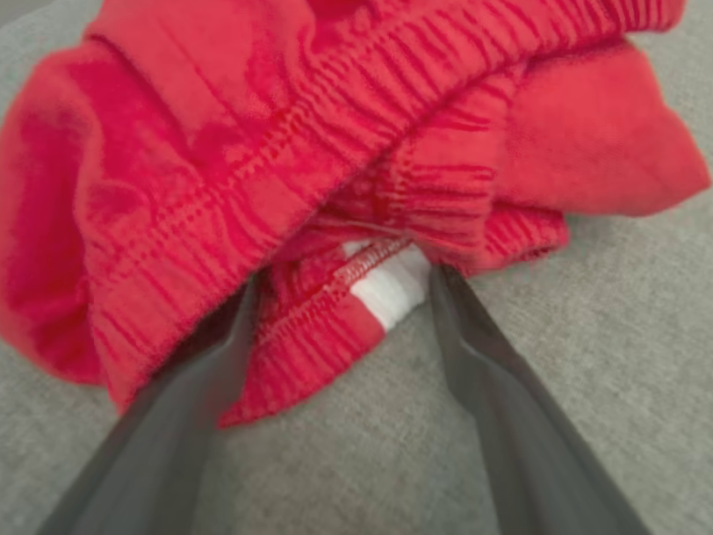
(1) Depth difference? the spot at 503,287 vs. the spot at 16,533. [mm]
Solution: 31mm.
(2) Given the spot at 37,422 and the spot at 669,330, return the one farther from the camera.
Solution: The spot at 669,330.
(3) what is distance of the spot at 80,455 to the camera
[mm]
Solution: 76mm.
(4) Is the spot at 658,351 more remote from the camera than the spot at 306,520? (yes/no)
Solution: Yes.
